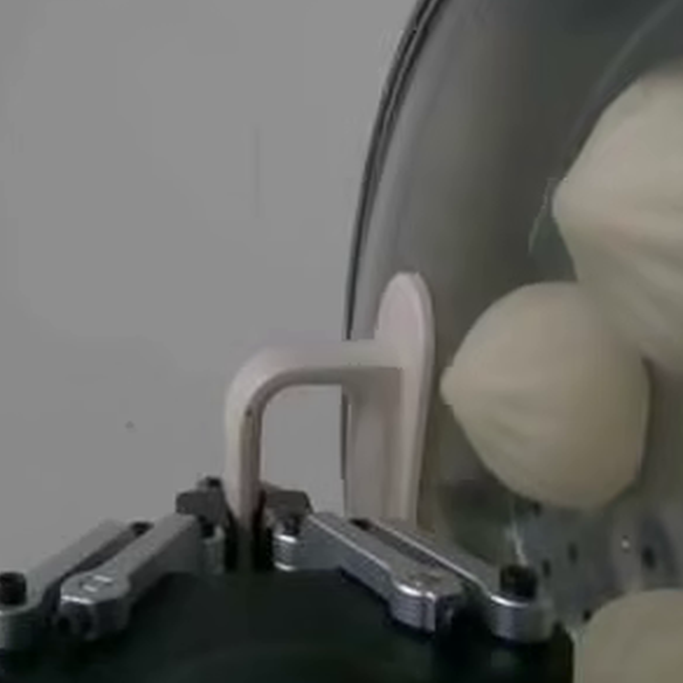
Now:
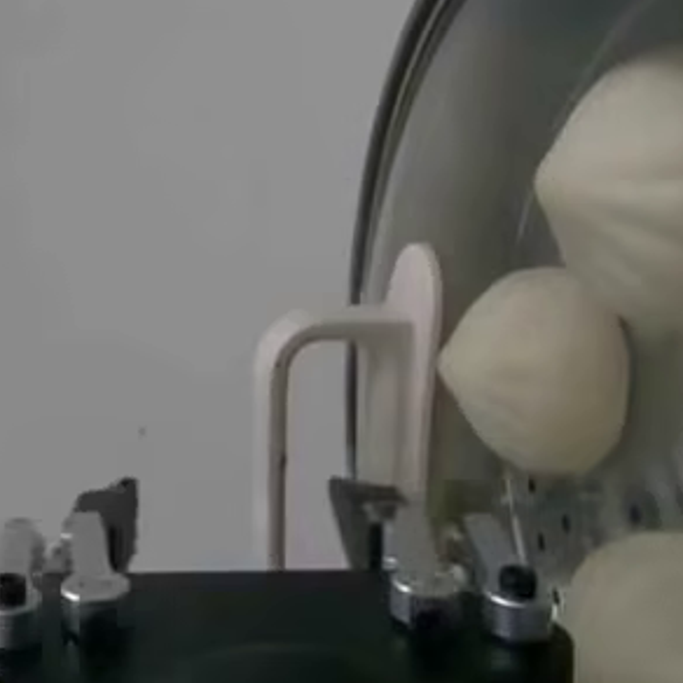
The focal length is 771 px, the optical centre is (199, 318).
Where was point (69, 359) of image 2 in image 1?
[59, 350]
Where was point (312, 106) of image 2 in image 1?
[315, 86]
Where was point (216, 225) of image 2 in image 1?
[213, 212]
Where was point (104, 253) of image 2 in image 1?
[95, 241]
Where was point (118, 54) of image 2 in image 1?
[109, 30]
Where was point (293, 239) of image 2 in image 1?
[294, 227]
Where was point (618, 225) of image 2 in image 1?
[643, 261]
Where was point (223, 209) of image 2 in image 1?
[220, 195]
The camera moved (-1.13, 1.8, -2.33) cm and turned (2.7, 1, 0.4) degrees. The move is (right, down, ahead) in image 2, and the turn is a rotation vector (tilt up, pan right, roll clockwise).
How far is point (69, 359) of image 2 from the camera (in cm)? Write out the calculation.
Match in image 1: (59, 350)
Lens distortion: small
Without the rotation = (59, 350) rotated by (-2.7, -1, -0.4) degrees = (45, 388)
Disparity in y = 388 - 359 = 29 px
Pixels from centre = 388 - 318 = 70 px
Depth = (focal length * move down - pixels from centre * move ahead) / disparity = (771 * 1.8 - 70 * (-2.33)) / 29 = (1387.8 - (-163.1)) / 29 = 1550.9 / 29 = 53.5 cm
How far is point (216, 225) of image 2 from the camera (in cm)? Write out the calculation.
Match in image 1: (213, 212)
Lens distortion: small
Without the rotation = (213, 212) rotated by (-2.7, -1, -0.4) degrees = (199, 249)
Disparity in y = 249 - 225 = 24 px
Pixels from centre = 249 - 318 = -69 px
Depth = (focal length * move down - pixels from centre * move ahead) / disparity = (771 * 1.8 - (-69) * (-2.33)) / 24 = (1387.8 - 160.77) / 24 = 1227.03 / 24 = 51.1 cm
